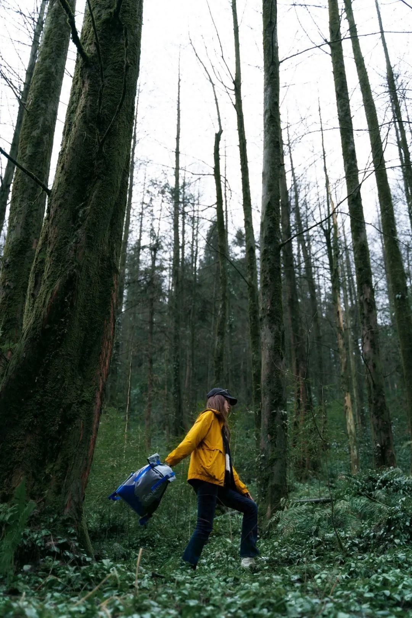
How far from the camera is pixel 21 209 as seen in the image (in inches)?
285

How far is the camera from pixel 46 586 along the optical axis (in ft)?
8.64

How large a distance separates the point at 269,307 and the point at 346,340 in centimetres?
1723

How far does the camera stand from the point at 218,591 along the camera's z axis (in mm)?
2754

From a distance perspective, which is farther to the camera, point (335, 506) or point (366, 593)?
point (335, 506)

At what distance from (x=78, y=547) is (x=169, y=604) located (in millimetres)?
1114

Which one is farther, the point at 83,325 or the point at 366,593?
the point at 83,325

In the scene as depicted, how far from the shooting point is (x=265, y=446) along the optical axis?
265 inches

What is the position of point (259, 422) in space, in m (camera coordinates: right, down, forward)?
(1.25, 2.67, 10.55)

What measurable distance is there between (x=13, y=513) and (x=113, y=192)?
2721 millimetres

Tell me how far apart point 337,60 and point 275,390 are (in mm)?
8908

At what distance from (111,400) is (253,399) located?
714 cm

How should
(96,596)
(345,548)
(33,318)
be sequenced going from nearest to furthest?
(96,596) → (33,318) → (345,548)

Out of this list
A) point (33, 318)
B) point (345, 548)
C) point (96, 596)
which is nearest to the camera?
point (96, 596)

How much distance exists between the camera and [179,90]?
25.4 meters

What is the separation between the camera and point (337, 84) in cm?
1121

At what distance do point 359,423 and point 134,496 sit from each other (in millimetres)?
16673

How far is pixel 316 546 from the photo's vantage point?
500cm

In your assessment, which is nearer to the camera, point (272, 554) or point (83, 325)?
point (83, 325)

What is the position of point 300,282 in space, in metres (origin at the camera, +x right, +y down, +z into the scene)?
(5.53, -1.57, 26.28)

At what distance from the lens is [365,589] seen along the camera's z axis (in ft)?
9.14

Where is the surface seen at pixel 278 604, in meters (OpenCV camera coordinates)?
(0.38, 1.54, 2.36)

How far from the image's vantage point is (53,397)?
352 centimetres
